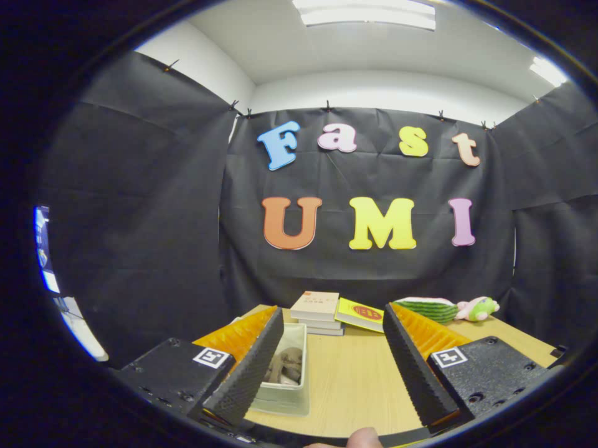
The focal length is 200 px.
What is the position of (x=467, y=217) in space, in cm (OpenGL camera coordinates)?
(92.2, 4.7, -82.1)

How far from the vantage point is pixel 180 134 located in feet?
2.571

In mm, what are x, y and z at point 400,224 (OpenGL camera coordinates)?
(506, -1, -921)

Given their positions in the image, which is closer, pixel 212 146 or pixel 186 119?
pixel 186 119

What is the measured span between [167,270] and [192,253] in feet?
0.591

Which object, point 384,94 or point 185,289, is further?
point 384,94

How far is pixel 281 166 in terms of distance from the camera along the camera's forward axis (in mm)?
1102

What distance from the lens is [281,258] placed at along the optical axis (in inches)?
40.53

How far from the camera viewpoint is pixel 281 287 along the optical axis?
1.005 meters

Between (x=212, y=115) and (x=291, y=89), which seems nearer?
(x=212, y=115)

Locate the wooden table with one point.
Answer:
(352, 379)

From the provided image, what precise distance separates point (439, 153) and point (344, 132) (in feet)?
1.960

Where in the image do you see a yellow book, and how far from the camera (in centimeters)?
(361, 314), 64.8 centimeters

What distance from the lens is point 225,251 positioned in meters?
1.100

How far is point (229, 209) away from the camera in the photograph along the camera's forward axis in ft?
3.586

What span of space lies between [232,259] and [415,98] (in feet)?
5.947

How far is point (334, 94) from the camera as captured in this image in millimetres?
1196

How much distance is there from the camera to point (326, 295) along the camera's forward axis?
2.778 feet

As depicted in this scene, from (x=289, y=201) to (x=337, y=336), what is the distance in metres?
0.784

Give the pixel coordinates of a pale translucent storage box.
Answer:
(290, 391)
